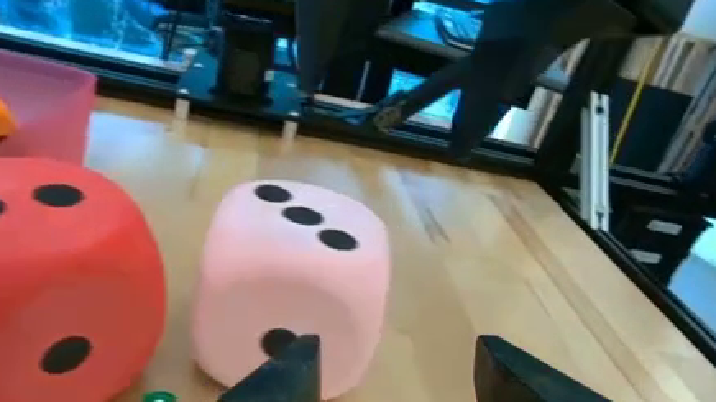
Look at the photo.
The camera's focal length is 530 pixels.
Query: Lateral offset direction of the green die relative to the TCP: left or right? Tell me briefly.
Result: Left!
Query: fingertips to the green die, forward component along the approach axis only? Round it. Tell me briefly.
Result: Roughly 9 centimetres ahead of the tips.
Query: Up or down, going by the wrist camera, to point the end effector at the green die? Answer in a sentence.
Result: Shift down.
